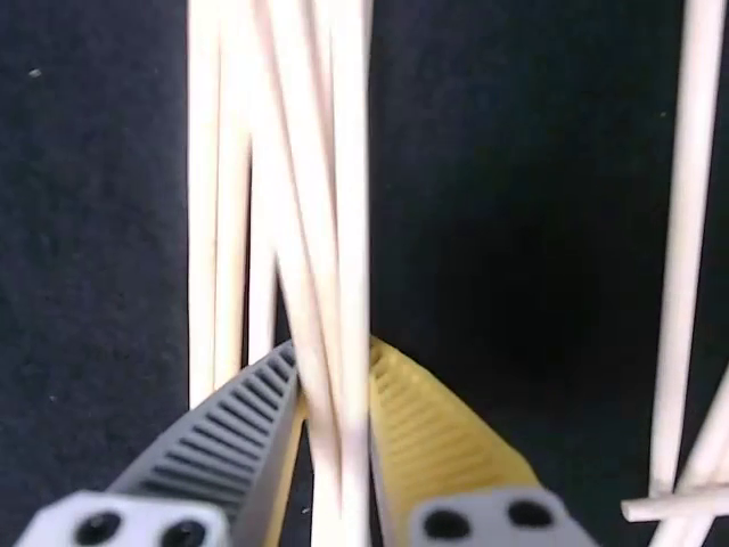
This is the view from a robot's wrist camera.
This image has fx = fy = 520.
* **point (398, 68) distance to camera:** 0.10 meters
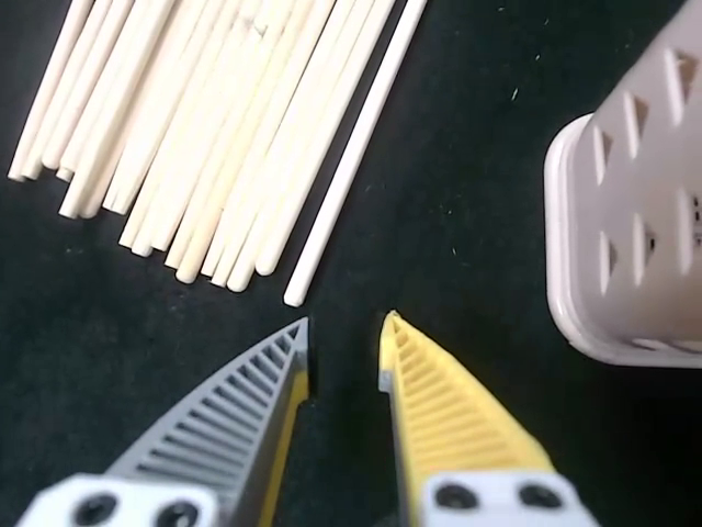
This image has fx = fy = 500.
* **point (67, 189) distance to camera:** 0.16 meters
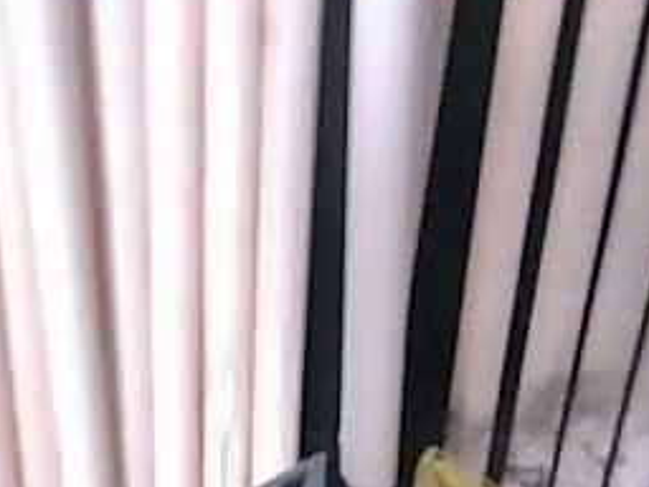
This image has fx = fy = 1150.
* **point (237, 450) distance to camera:** 0.14 meters
